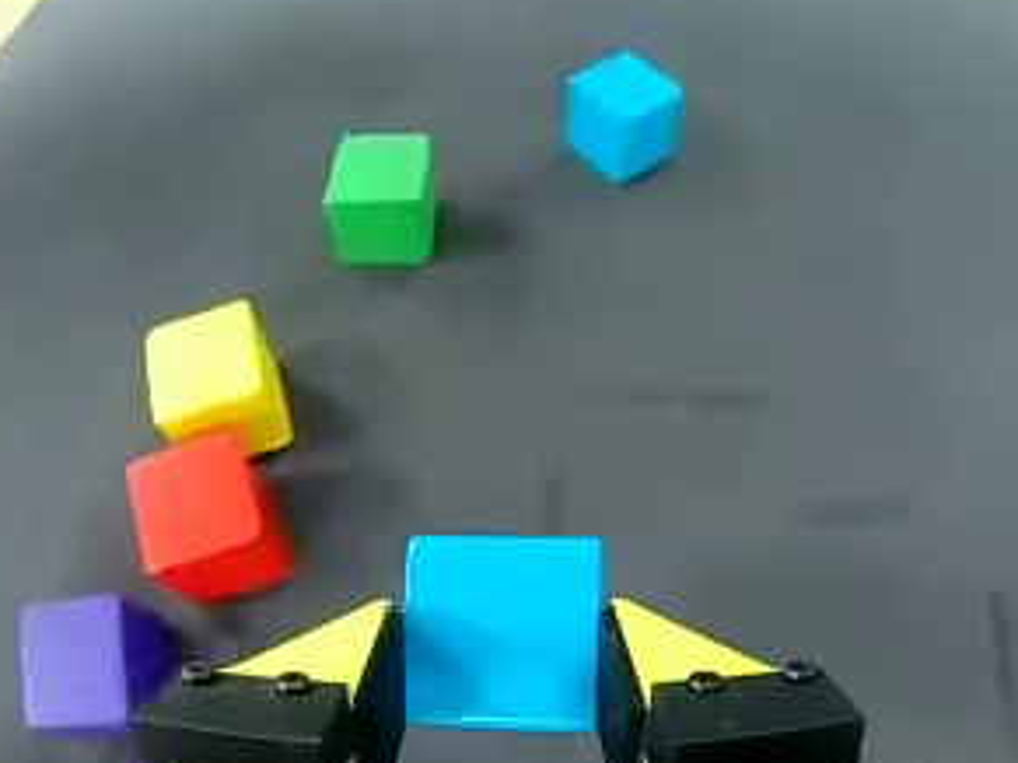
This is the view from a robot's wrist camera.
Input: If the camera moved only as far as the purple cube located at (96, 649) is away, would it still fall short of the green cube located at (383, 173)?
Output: yes
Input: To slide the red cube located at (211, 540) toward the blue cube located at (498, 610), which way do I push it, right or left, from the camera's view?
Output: right
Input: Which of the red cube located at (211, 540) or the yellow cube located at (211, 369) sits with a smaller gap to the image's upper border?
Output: the yellow cube
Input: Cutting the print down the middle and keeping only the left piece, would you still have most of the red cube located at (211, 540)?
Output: yes
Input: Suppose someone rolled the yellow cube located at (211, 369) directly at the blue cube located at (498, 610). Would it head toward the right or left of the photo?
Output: right
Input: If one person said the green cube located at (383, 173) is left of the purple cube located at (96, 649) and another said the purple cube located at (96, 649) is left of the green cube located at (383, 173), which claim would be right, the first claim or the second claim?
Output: the second claim
